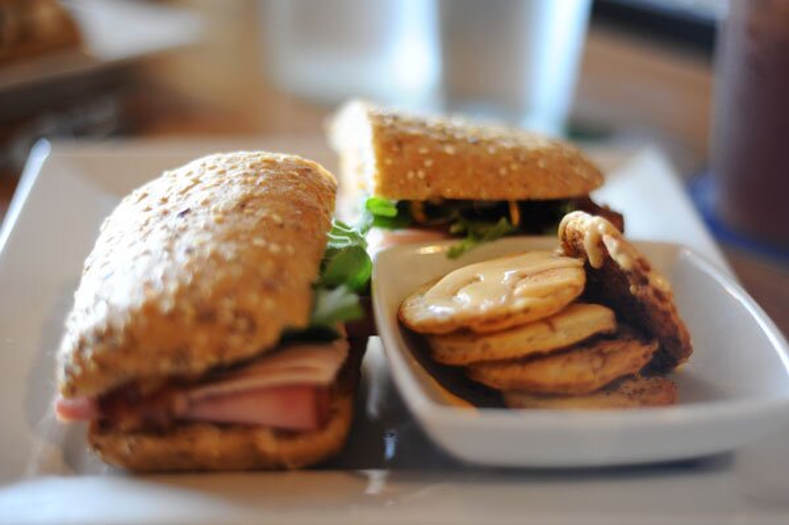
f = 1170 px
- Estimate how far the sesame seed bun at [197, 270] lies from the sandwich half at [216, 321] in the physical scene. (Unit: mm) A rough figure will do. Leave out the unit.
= 18
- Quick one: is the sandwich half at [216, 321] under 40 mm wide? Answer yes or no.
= No
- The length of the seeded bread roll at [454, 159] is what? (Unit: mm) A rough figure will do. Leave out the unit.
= 97
